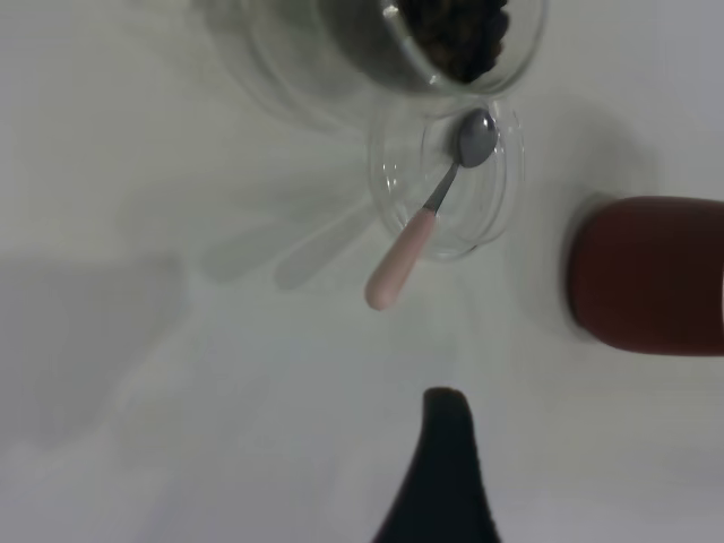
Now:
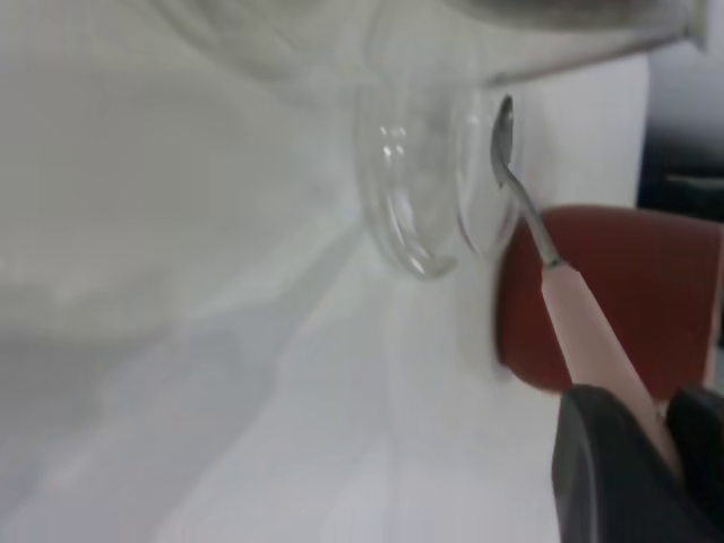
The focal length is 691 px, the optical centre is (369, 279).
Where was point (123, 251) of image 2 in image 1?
[249, 219]
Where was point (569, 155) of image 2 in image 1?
[678, 162]
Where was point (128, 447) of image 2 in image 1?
[253, 311]
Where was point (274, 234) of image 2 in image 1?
[338, 216]
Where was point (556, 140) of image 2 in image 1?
[651, 151]
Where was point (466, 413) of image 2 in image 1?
[536, 360]
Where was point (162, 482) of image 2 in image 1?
[272, 334]
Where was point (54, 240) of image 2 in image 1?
[217, 212]
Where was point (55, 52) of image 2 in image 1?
[216, 135]
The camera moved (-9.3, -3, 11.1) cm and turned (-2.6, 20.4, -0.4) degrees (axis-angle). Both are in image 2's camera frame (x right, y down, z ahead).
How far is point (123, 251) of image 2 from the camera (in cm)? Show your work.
Match in image 1: (249, 219)
Lens distortion: small
Corrected for the turn = (249, 219) rotated by (2.6, -20.4, 0.4) degrees = (-35, 174)
Disparity in x = -35 - 123 = -158 px
Pixels from centre = -35 - 369 = -404 px
Depth = (focal length · move right - pixels from centre · move ahead) / disparity = (691 · (-9.3) - (-404) · 11.1) / (-158) = (-6426.3 - (-4484.4)) / (-158) = -1941.9 / (-158) = 12.3 cm
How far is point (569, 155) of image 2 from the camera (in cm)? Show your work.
Match in image 1: (678, 162)
Lens distortion: small
Corrected for the turn = (678, 162) rotated by (2.6, -20.4, 0.4) degrees = (416, 142)
Disparity in x = 416 - 569 = -153 px
Pixels from centre = 416 - 369 = 47 px
Depth = (focal length · move right - pixels from centre · move ahead) / disparity = (691 · (-9.3) - 47 · 11.1) / (-153) = (-6426.3 - 521.7) / (-153) = -6948 / (-153) = 45.4 cm
